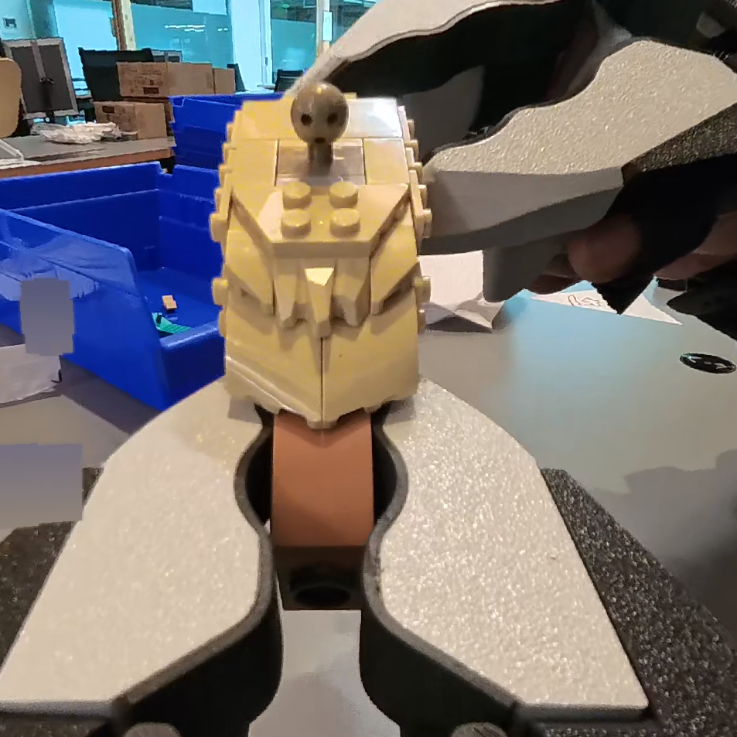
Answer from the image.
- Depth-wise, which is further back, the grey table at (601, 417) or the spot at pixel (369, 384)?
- the grey table at (601, 417)
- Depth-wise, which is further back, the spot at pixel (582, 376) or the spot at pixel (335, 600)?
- the spot at pixel (582, 376)
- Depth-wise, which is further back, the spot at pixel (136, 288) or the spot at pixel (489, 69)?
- the spot at pixel (136, 288)
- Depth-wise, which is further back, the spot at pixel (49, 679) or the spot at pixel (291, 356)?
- the spot at pixel (291, 356)
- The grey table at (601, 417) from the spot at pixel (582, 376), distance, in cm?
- 5.7 centimetres
